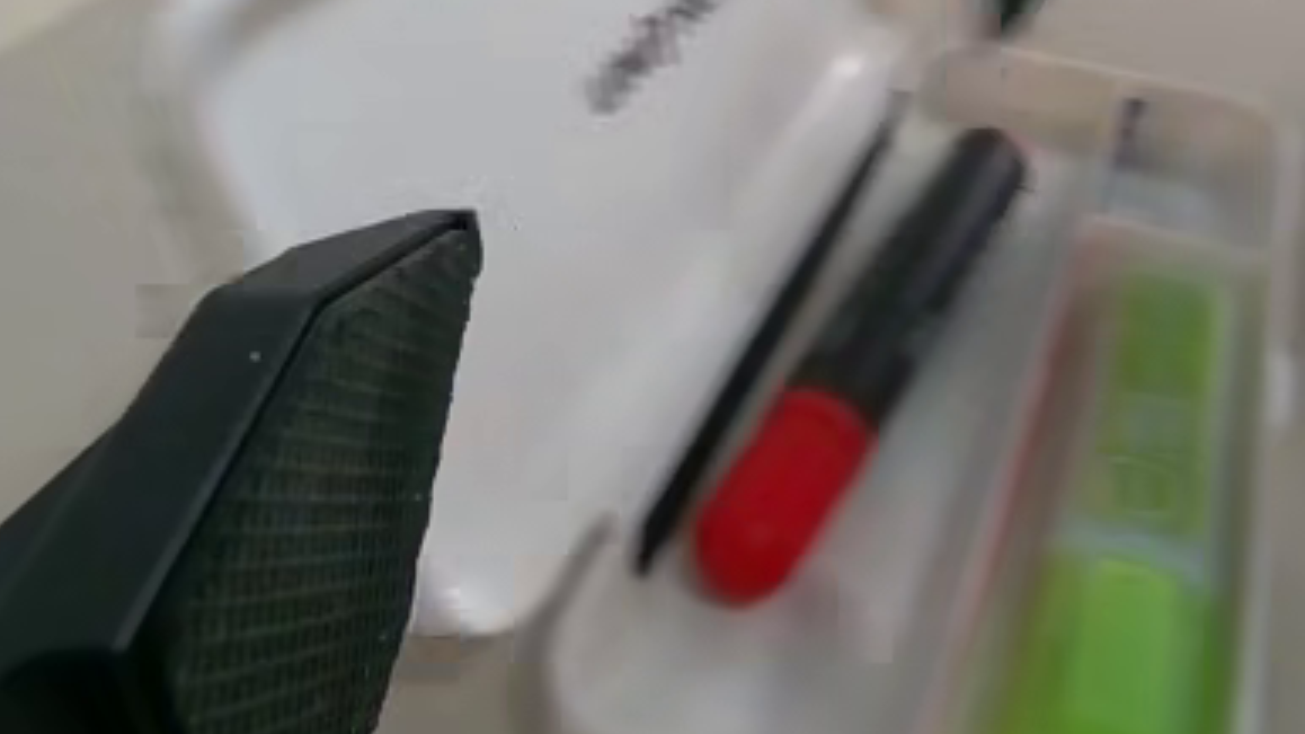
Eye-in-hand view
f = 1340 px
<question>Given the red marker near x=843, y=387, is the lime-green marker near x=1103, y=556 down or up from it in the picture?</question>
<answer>Down</answer>
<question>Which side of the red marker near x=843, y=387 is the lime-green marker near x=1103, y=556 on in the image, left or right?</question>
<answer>Right</answer>
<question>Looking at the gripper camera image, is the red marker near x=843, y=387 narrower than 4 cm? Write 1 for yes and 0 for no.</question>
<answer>1</answer>
